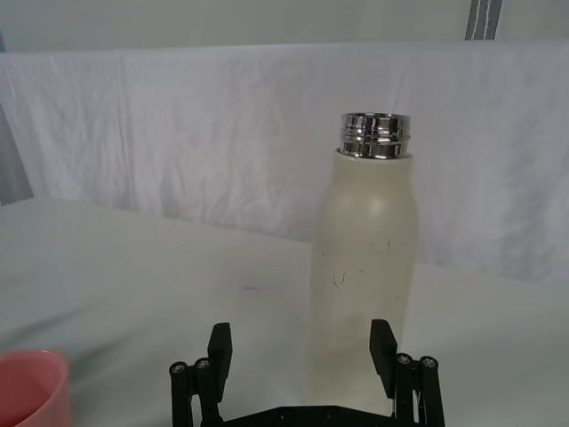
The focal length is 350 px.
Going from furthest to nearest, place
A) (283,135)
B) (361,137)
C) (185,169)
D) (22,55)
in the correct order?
(22,55)
(185,169)
(283,135)
(361,137)

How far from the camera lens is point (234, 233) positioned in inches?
25.25

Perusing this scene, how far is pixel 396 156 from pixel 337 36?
0.654 m

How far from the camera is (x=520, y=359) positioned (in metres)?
0.343

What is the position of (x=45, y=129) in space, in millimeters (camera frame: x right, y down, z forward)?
(-567, -211, 813)

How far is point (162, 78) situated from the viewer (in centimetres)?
66.0

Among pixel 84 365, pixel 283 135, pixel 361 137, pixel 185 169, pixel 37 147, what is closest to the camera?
pixel 361 137

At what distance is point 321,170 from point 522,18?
0.457 metres

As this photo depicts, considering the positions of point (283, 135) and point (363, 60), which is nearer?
point (363, 60)

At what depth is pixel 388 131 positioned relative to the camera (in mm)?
179

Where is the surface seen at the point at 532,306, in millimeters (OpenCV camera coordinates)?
(305, 109, 432)

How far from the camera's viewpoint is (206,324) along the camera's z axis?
388mm

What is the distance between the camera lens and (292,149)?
1.990 ft

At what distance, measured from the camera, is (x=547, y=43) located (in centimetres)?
44.5

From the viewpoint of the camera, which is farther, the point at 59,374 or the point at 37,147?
the point at 37,147

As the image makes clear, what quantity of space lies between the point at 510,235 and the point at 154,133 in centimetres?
66.2

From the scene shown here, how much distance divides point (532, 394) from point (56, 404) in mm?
365

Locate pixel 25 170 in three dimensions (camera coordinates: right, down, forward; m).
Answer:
(-0.669, -0.125, 0.885)

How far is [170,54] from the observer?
0.639 meters

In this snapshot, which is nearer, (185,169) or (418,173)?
(418,173)

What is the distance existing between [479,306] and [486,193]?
18.0 centimetres

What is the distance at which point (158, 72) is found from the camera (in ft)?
2.163

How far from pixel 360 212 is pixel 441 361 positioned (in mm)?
239
